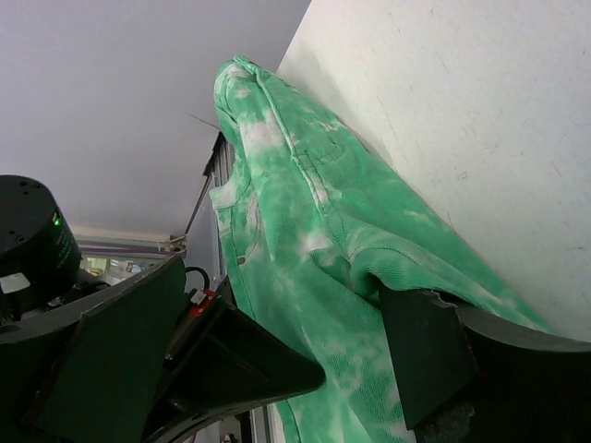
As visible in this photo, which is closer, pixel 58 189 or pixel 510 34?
pixel 510 34

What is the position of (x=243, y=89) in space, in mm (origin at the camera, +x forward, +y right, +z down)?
(280, -41, -107)

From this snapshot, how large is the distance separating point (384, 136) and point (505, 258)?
0.342 ft

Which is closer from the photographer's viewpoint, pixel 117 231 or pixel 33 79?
pixel 33 79

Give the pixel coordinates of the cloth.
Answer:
[277, 212]

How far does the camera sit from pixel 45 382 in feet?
0.217

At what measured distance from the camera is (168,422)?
0.613 feet

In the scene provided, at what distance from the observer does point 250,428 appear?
334 millimetres

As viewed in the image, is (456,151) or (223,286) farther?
(223,286)

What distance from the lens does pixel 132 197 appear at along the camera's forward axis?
596 mm

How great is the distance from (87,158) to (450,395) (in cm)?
55.9

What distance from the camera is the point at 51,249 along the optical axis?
18.2 centimetres

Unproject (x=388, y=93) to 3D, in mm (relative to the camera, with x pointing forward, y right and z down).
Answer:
(216, 55, -80)

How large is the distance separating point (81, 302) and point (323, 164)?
0.154 meters

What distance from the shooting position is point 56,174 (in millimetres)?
523

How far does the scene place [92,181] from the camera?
21.57 inches

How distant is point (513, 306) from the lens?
0.421 ft

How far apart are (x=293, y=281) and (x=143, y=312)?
98 mm
